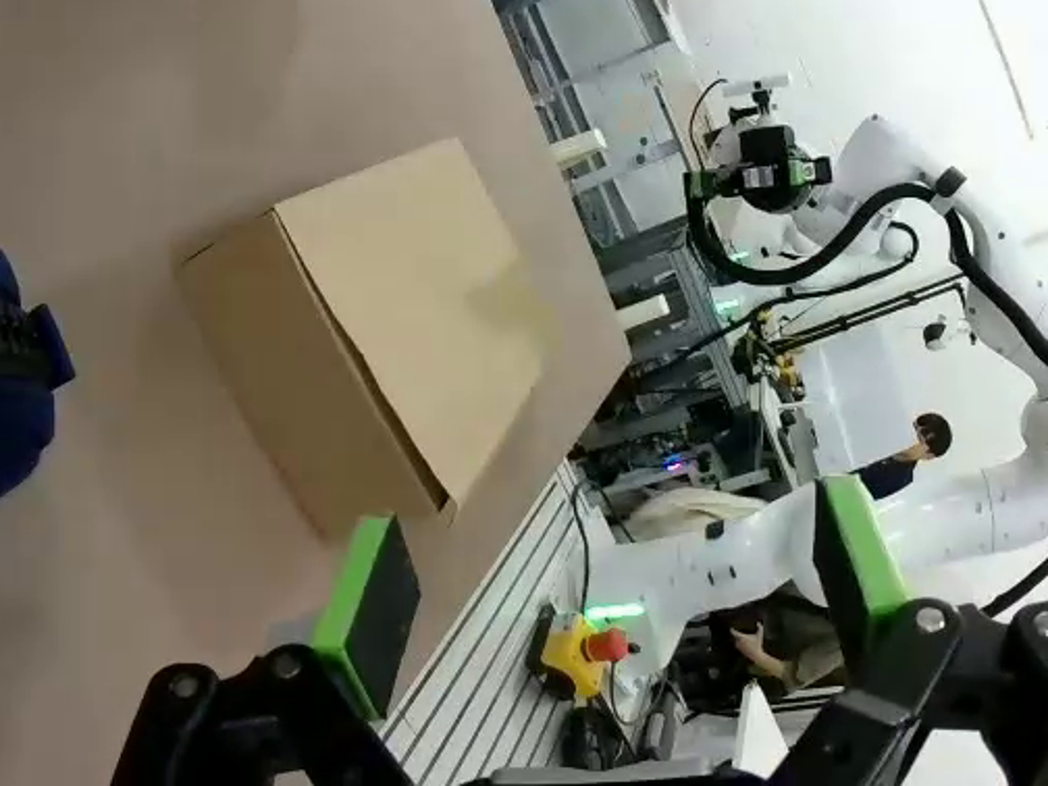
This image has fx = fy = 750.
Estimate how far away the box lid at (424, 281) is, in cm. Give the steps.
Real size: about 18.8 cm
Opposite edges: (363, 170), (506, 431)
Size in pixels = sqrt((506 - 363)^2 + (431 - 170)^2) = 298 px
Depth = focal length * real size / size in pixels = 750 * 18.8 / 298 = 47.3 cm
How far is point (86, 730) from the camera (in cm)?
22.2
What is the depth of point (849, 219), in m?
0.857
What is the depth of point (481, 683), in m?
0.695
